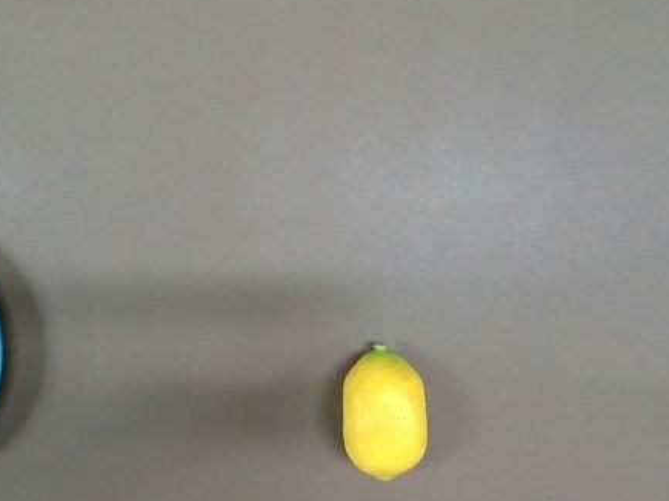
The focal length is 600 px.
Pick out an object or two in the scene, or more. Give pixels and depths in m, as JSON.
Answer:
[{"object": "lemon", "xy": [386, 412], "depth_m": 0.372}]

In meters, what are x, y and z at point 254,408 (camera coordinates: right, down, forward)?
(-0.058, 0.116, 0.436)

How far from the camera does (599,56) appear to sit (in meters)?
0.42

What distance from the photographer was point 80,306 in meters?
0.44

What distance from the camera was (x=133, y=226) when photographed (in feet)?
1.45

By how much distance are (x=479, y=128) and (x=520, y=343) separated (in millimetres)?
159

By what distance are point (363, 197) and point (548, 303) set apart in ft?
0.51

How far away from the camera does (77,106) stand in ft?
1.45

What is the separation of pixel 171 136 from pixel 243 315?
0.450ft

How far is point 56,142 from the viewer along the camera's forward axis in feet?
1.46

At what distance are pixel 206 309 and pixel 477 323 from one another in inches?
7.76

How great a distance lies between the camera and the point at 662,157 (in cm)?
41.9

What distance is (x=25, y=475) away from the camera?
0.45 m

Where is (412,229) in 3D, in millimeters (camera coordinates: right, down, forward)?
(57, -14, 430)

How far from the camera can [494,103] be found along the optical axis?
42.6 centimetres
